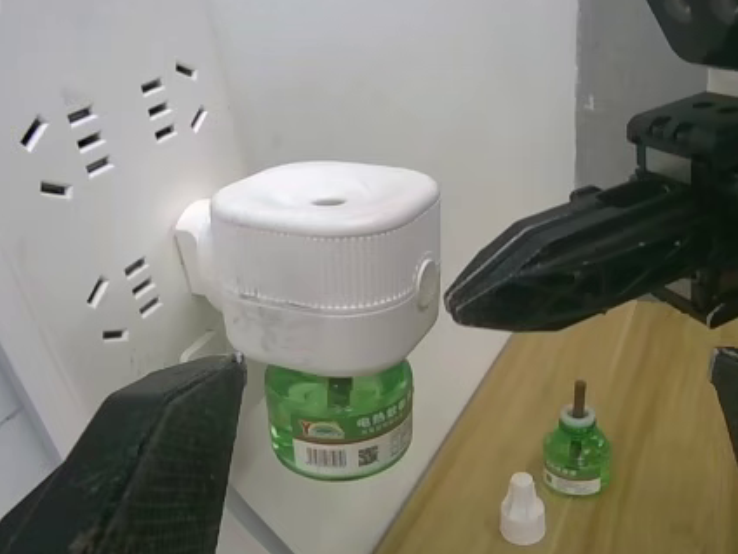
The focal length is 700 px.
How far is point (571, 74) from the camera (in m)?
0.68
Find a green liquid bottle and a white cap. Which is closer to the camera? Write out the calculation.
Green liquid bottle: at (338, 420), depth ≈ 17.7 cm
White cap: at (521, 509), depth ≈ 38.5 cm
Compare the depths: 17.7 < 38.5
Answer: green liquid bottle
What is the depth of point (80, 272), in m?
0.18
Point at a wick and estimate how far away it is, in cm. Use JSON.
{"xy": [580, 396], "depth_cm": 41.2}
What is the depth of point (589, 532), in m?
0.40
